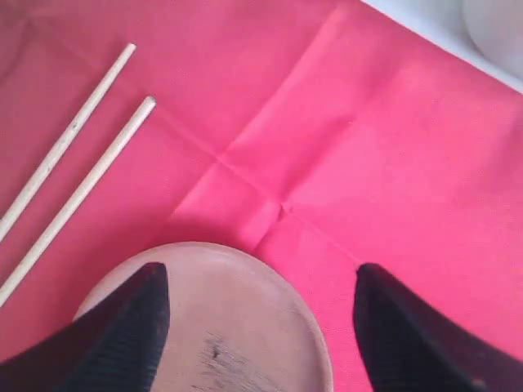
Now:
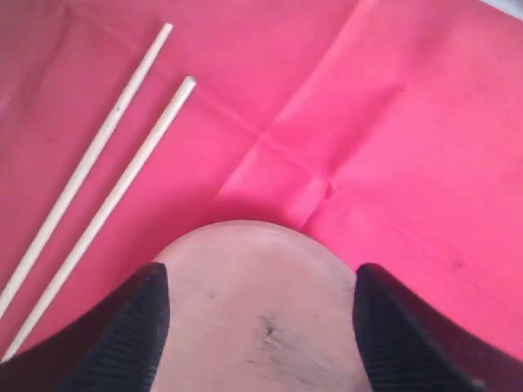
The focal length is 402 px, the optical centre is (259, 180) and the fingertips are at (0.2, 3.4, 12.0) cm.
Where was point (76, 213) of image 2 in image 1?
[23, 228]
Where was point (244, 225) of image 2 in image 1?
[196, 247]
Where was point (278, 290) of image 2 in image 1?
[226, 312]
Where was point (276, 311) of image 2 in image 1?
[223, 333]
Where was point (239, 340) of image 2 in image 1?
[184, 364]
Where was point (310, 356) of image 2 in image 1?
[255, 380]
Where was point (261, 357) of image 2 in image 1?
[206, 381]
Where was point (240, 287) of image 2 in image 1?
[188, 308]
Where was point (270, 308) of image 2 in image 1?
[217, 330]
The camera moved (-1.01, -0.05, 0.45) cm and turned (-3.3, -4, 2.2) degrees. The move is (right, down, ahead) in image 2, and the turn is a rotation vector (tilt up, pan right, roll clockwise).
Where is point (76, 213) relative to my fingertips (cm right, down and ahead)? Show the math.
In image 1: (23, 228)
Lens distortion: small, but there's too little parallax to triangulate reliably
Depth by eye ≈ 26.1 cm
Right of the camera = (x - centre x) · depth / focal length = (76 - 259) · 26.1 / 402 = -11.9 cm
Down from the camera = (y - centre y) · depth / focal length = (213 - 180) · 26.1 / 402 = 2.1 cm
Offset = (right, down, depth) - fingertips = (-11.9, 2.1, 26.1) - (0.2, 3.4, 12.0) = (-12.1, -1.3, 14.1) cm
Would closing now pinch that exact spot? no
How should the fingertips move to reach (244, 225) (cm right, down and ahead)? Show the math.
In image 1: (196, 247)
Lens distortion: small
With the camera's turn undone = (196, 247) rotated by (3.3, 4, -2.2) degrees = (227, 225)
Disparity in x = 227 - 244 = -17 px
Pixels from centre = 227 - 259 = -32 px
Depth = (focal length · move right - pixels from centre · move ahead) / disparity = (402 · (-1.01) - (-32) · 0.45) / (-17) = (-406.02 - (-14.4)) / (-17) = -391.62 / (-17) = 23.0 cm
Right of the camera = (x - centre x) · depth / focal length = (244 - 259) · 23.0 / 402 = -0.9 cm
Down from the camera = (y - centre y) · depth / focal length = (225 - 180) · 23.0 / 402 = 2.6 cm
Offset = (right, down, depth) - fingertips = (-0.9, 2.6, 23.0) - (0.2, 3.4, 12.0) = (-1.1, -0.8, 11.0) cm
Would closing now pinch that exact spot? no
